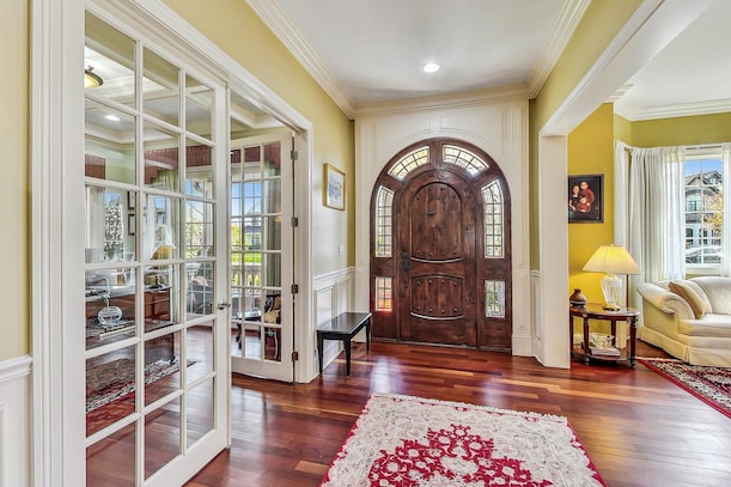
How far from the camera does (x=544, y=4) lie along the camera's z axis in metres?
2.34

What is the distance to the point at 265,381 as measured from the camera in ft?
9.95

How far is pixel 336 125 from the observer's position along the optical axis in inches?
147

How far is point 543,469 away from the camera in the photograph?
1.79m

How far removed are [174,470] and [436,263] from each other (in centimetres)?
308

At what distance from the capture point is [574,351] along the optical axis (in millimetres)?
3626

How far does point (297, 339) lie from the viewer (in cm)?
300

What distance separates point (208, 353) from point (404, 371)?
191cm

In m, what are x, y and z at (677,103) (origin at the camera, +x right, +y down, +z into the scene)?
(3.89, -1.74, 4.11)

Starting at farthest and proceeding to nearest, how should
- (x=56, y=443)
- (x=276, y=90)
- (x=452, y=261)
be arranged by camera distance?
(x=452, y=261) → (x=276, y=90) → (x=56, y=443)

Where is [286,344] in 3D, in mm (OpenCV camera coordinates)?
(-714, 913, 3009)

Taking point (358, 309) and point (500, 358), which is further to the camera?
point (358, 309)

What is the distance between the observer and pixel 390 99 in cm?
393

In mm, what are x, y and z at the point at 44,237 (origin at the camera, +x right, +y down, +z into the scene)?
(-1079, -19, 1133)

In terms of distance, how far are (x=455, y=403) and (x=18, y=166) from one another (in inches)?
108

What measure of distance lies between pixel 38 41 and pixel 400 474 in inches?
93.7

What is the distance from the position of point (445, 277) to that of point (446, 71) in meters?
2.21

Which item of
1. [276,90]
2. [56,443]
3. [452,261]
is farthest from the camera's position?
[452,261]

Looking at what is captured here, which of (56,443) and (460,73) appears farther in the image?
(460,73)

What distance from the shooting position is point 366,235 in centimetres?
419

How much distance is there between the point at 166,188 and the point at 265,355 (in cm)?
192

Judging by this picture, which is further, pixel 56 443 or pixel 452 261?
pixel 452 261

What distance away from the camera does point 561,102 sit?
2736 mm
